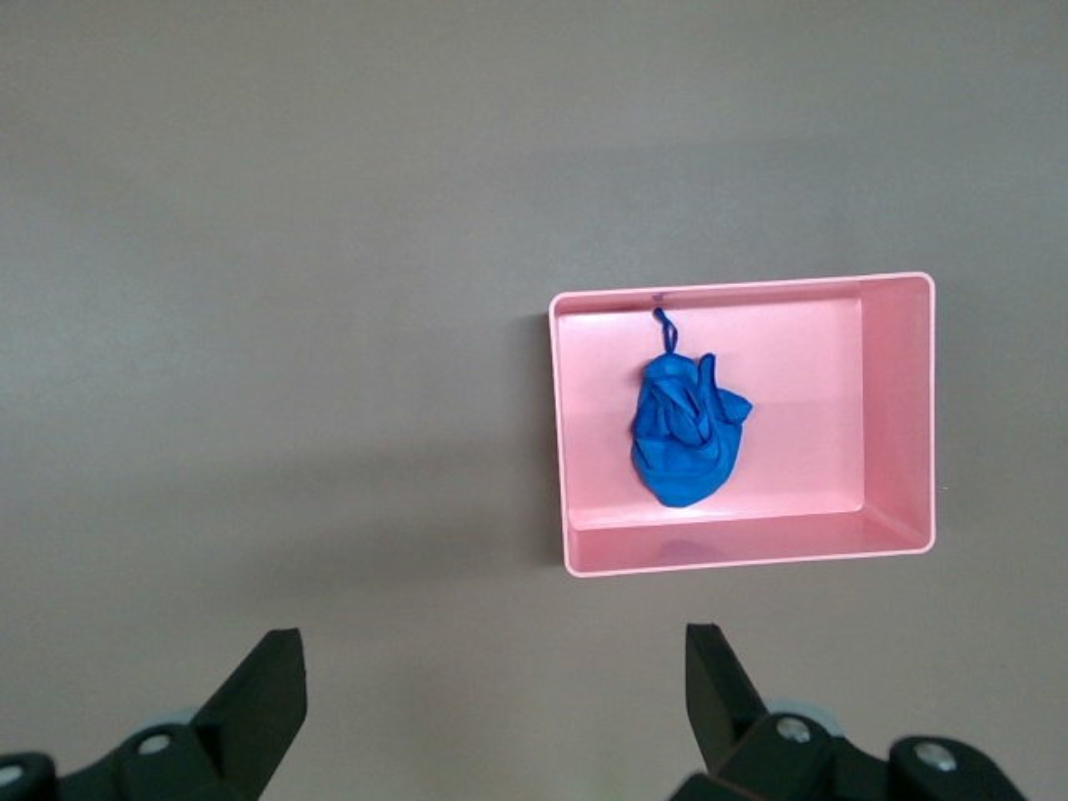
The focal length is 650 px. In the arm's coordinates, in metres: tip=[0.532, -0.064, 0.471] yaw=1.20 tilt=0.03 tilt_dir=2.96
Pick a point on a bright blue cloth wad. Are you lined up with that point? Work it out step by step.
Bright blue cloth wad: pixel (688, 421)
Where the gripper would land: (525, 424)
Offset right in the image ≈ 0.147 m
Offset up in the image ≈ 0.008 m
Image right, in the arm's axes = (cos(yaw), sin(yaw)) = (cos(1.20), sin(1.20)) = (0.362, 0.932)
Image up, in the arm's axes = (-sin(yaw), cos(yaw)) = (-0.932, 0.362)
Move = offset right · image right + offset up · image up = 0.147 · (0.362, 0.932) + 0.008 · (-0.932, 0.362) = (0.046, 0.140) m
Goal = tip + move = (0.532, -0.064) + (0.046, 0.140) = (0.578, 0.076) m
Distance to move = √(0.046² + 0.140²) = 0.147 m
Lined up (within 0.02 m)? 0.147 ≥ 0.02, so no
